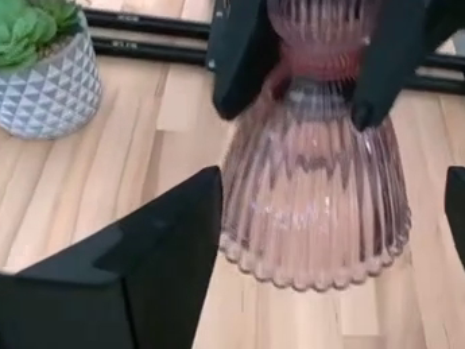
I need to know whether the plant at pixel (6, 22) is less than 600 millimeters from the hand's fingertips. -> yes
